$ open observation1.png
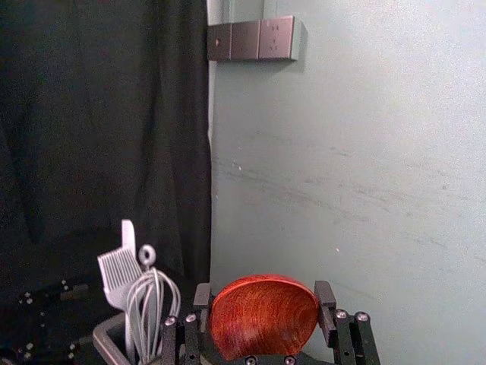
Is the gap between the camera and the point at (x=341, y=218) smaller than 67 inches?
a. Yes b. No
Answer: a
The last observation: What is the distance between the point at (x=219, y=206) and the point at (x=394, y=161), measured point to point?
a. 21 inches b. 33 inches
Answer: a
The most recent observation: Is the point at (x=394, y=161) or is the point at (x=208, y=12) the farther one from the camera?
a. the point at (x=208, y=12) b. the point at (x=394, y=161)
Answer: a
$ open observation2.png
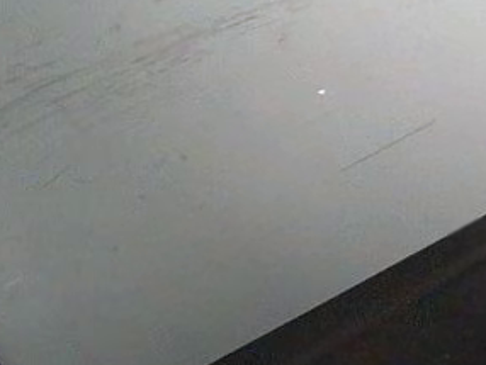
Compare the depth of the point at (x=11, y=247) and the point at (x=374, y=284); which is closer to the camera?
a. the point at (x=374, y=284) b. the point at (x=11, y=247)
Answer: a
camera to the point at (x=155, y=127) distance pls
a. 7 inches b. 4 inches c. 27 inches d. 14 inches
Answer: c
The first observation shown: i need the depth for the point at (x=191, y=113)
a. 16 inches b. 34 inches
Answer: b
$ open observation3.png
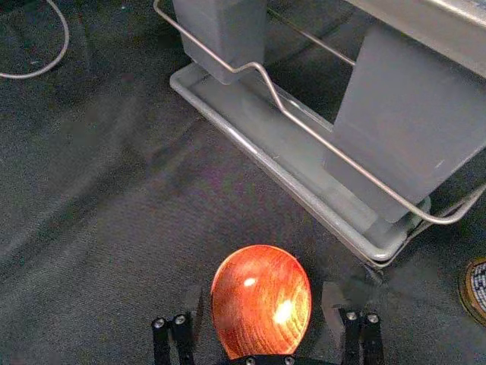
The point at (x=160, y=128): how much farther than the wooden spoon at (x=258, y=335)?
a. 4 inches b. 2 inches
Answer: a
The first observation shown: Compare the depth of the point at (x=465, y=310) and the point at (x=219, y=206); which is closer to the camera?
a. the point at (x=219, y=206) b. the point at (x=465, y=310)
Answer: b
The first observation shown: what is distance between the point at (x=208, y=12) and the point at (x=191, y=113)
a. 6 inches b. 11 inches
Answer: b
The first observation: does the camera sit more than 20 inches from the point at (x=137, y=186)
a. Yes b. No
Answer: a
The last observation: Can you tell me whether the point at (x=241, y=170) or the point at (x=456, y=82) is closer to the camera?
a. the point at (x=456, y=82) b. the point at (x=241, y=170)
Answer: a
